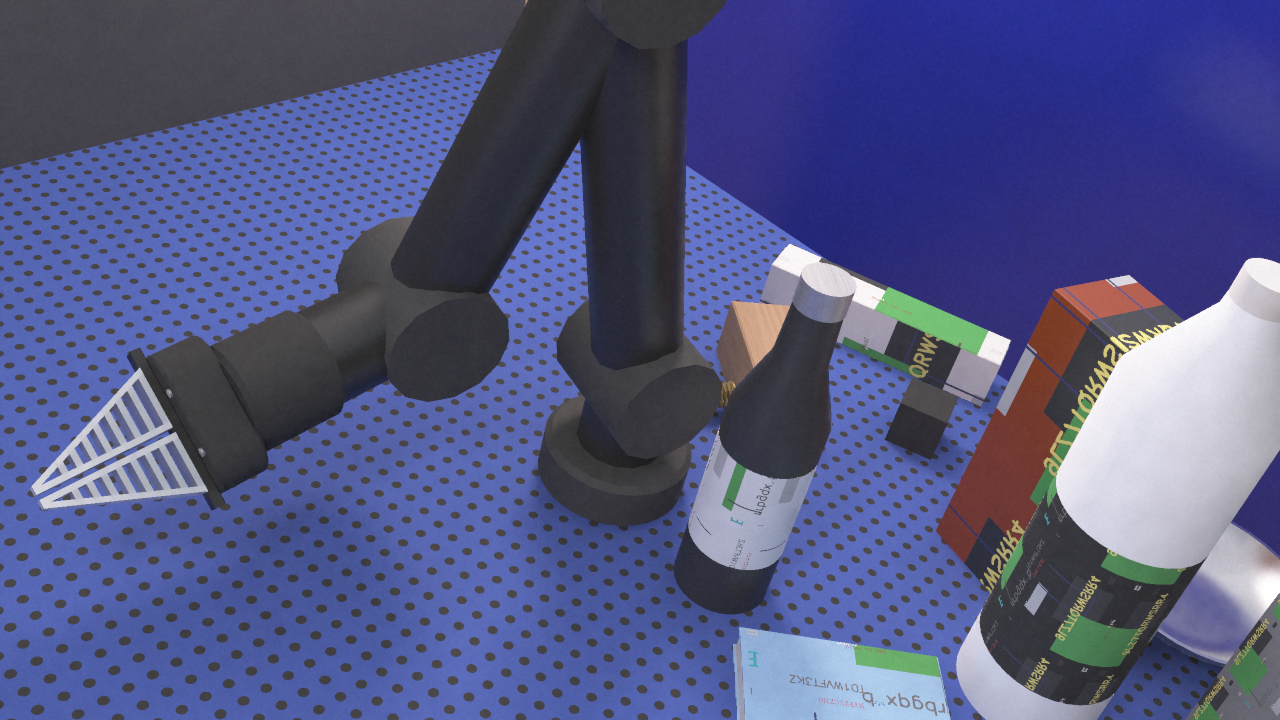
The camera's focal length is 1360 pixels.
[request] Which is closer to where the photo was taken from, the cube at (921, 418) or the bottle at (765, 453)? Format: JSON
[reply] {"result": "bottle"}
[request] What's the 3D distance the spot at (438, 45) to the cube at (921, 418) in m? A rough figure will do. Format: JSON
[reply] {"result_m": 0.61}
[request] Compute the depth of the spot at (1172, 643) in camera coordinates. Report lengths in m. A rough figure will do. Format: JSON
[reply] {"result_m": 0.85}
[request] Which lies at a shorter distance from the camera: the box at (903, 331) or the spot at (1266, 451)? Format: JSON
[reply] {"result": "spot at (1266, 451)"}
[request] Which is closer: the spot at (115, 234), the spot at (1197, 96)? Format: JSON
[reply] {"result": "spot at (115, 234)"}
